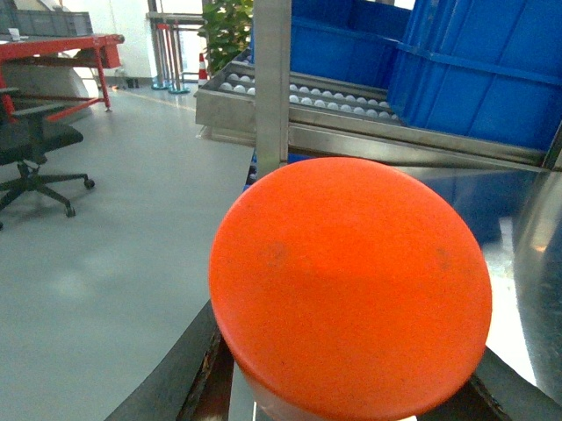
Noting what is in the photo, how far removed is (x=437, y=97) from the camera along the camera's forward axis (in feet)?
2.52

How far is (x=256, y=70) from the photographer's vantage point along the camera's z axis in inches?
25.55

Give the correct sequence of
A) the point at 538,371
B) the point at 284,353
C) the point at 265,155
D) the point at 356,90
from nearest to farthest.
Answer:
the point at 284,353, the point at 538,371, the point at 265,155, the point at 356,90

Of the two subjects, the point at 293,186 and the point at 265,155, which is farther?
the point at 265,155

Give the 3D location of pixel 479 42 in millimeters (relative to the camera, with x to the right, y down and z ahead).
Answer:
(392, -358, 708)

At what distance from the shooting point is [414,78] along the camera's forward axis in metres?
0.84

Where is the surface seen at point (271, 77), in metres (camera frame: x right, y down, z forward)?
(-0.028, -0.265, 0.660)

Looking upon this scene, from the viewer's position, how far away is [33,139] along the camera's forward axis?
1.84 m

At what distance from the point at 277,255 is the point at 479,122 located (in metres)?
0.88

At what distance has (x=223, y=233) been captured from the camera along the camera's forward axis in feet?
0.22

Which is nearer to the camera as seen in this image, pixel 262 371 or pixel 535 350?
pixel 262 371

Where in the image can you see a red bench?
(61, 53)

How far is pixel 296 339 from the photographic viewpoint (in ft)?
0.20

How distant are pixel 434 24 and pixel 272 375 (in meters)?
0.89

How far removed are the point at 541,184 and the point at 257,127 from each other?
1.885 feet

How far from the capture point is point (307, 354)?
2.40 inches

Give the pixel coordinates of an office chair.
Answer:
(35, 158)

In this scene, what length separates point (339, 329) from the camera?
0.06m

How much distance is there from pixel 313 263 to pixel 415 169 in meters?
0.72
